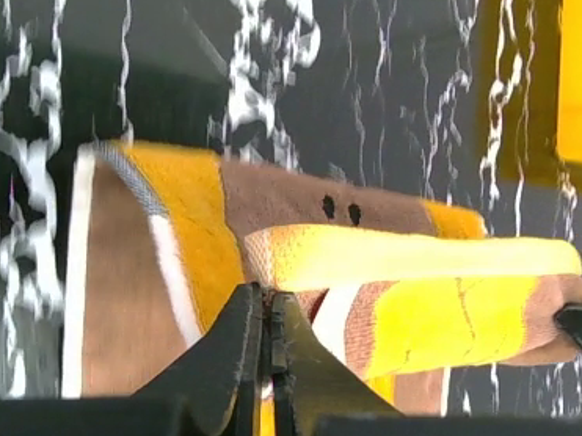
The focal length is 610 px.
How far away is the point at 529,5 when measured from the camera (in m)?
0.46

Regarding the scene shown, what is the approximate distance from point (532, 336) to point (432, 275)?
0.11m

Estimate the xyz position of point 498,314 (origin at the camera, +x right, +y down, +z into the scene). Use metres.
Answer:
(0.085, 0.040, 0.252)

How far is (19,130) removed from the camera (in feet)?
0.69

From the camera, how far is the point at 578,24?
0.49 meters

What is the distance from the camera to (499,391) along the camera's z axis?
44.4cm

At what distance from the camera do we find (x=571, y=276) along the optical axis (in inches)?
11.88

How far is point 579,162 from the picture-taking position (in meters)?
0.53

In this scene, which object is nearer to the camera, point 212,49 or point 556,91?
point 212,49

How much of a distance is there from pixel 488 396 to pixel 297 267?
33.6 centimetres

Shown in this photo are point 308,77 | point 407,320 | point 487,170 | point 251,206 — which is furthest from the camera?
point 487,170

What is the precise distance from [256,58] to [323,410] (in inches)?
8.90

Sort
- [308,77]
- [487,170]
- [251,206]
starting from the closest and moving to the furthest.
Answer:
[251,206]
[308,77]
[487,170]

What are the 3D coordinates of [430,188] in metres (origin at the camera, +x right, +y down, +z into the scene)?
(0.086, -0.018, 0.379)

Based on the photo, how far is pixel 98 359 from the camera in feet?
0.74

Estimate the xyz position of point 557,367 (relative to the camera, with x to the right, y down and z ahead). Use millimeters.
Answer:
(223, 125, 512)

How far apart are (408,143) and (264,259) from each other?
0.776 feet

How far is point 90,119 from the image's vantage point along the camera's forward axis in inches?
8.92

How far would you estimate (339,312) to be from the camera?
0.553ft

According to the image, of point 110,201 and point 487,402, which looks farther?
point 487,402

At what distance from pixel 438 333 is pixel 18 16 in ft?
0.60

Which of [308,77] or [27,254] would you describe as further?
[308,77]

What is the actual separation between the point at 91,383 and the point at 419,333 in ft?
0.40
